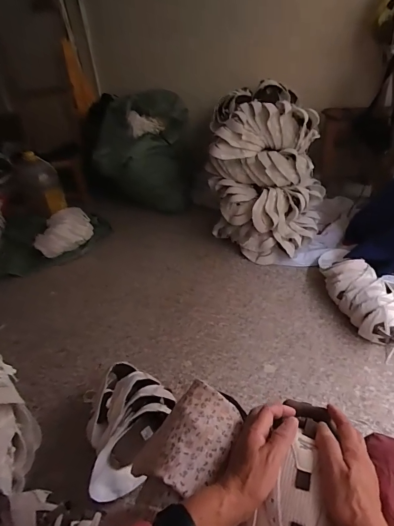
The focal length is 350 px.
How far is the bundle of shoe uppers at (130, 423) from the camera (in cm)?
85.3
